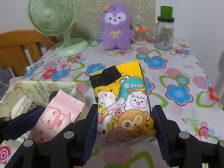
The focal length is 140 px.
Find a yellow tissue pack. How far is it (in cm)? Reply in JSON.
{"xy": [122, 99], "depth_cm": 10.8}
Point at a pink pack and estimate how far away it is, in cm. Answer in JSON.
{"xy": [55, 117], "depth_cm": 12.6}
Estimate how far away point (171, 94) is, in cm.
37.6
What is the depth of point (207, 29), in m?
0.644
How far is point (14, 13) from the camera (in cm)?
62.5
